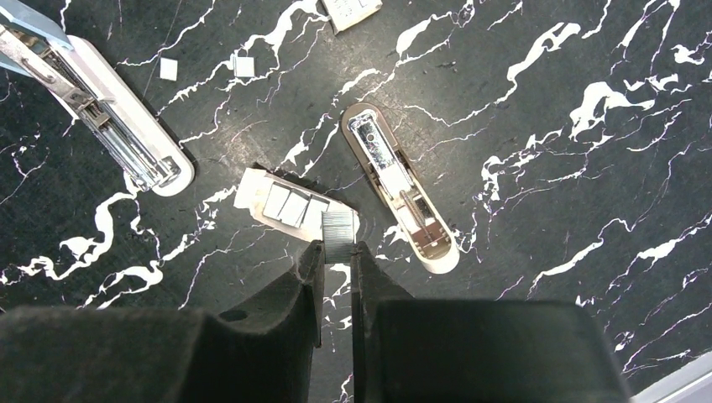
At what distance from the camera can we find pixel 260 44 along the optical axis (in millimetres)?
220

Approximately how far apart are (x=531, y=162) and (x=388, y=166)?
10.3 centimetres

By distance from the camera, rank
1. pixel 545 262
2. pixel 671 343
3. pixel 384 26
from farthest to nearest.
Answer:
pixel 671 343 → pixel 545 262 → pixel 384 26

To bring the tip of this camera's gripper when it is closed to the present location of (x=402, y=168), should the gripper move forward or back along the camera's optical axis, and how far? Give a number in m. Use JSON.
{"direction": "forward", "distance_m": 0.073}

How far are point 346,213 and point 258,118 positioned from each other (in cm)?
12.0

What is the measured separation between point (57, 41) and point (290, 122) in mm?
126

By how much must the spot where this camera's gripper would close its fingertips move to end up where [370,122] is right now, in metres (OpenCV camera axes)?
(0.016, -0.069, 0.075)

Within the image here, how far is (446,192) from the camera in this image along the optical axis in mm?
251

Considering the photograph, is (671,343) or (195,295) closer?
(195,295)

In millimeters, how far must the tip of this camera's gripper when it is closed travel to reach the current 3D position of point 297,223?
93

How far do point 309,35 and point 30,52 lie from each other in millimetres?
141

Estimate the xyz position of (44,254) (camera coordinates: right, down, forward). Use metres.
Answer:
(-0.216, 0.034, 0.249)

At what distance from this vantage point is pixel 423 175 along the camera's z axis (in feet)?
0.810

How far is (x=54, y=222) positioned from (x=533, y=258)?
1.104 feet

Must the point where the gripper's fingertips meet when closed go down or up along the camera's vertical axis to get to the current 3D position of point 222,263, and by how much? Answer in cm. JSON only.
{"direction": "down", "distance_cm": 2.3}

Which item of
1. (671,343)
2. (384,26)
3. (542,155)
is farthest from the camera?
(671,343)

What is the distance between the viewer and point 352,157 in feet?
0.790

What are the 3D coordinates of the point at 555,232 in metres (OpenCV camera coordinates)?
(0.144, 0.020, 0.263)

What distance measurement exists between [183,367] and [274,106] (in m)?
0.214

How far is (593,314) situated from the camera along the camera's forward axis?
283mm

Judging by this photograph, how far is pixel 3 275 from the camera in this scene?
0.252m

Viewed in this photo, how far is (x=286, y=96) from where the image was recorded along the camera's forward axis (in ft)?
0.750

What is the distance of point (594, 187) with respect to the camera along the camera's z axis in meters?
0.255

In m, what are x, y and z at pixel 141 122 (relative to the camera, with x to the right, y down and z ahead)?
(-0.129, -0.050, 0.217)

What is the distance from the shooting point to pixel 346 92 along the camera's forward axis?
23.0 centimetres

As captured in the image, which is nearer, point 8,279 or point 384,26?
point 384,26

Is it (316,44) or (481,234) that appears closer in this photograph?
(316,44)
